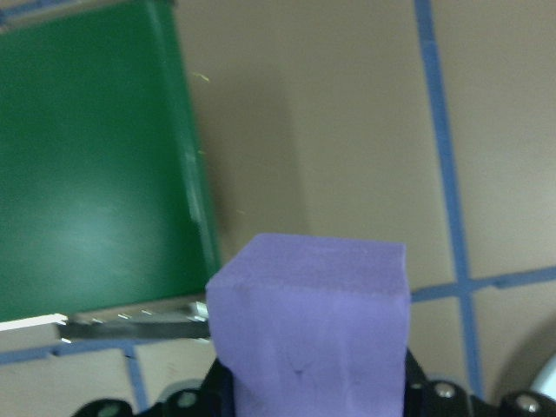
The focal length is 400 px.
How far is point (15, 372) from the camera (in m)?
0.309
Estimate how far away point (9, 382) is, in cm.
31.0
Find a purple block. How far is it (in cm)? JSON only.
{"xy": [312, 327], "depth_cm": 12.0}
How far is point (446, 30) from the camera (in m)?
0.252
